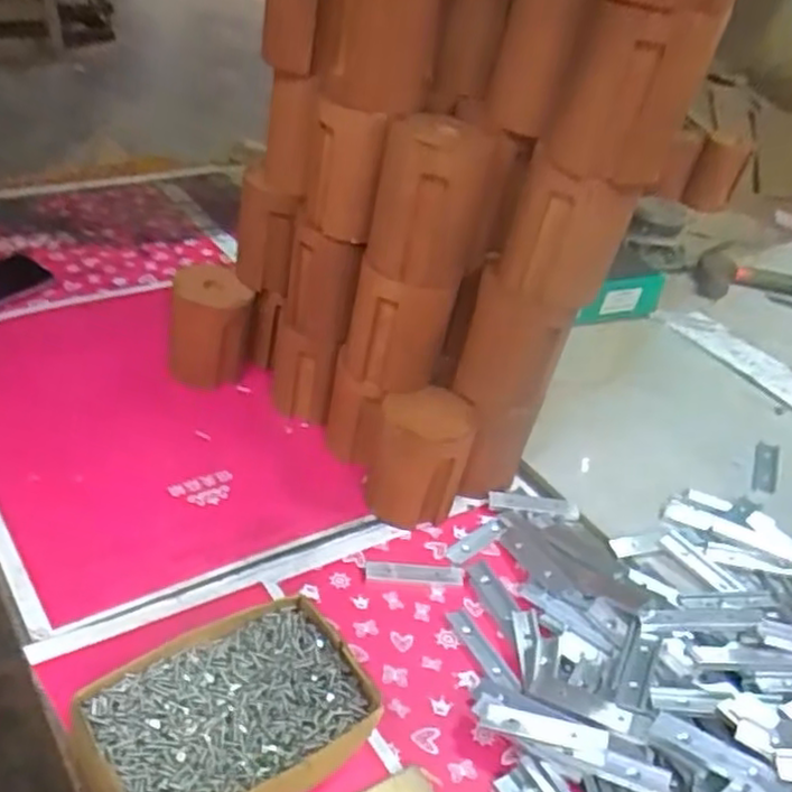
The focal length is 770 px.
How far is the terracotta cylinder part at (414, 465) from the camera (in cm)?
66.8
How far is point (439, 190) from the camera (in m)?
0.547
